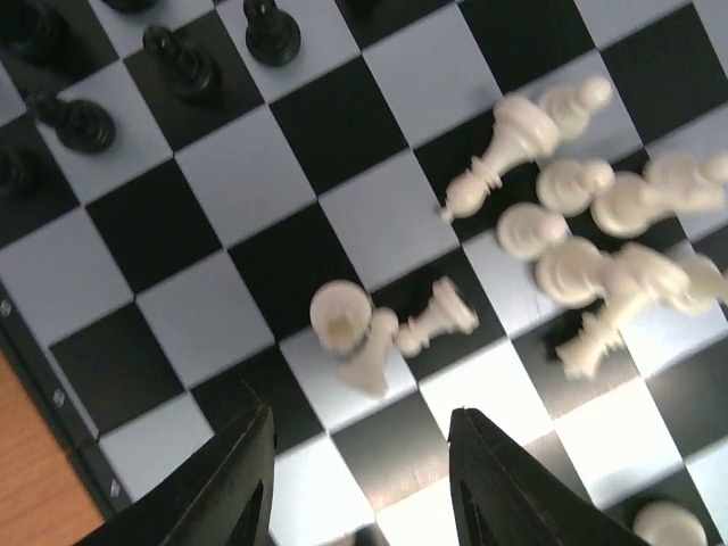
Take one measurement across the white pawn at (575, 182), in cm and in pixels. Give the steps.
Actual size: about 1.5 cm
Edge pixels: (575, 160), (575, 214)
Apparent size = 214 - 160 = 54 px
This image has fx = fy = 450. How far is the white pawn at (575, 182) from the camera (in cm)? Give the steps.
Distance = focal length * actual size / apparent size = 450 * 1.5 / 54 = 12.5 cm
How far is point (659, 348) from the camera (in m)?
0.14
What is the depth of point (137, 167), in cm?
13.2
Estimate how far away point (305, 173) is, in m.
0.13
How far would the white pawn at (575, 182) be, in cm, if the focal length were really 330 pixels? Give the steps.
Distance = focal length * actual size / apparent size = 330 * 1.5 / 54 = 9.2 cm
